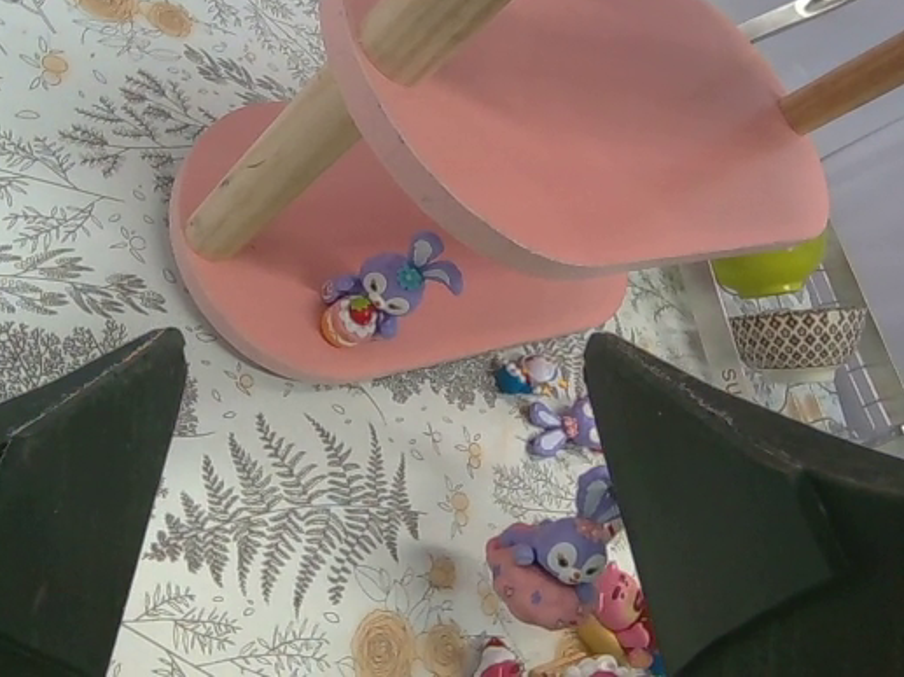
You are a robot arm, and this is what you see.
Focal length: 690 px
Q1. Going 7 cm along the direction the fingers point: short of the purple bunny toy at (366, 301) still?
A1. Yes

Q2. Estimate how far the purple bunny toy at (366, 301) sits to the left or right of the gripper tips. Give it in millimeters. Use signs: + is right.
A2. -12

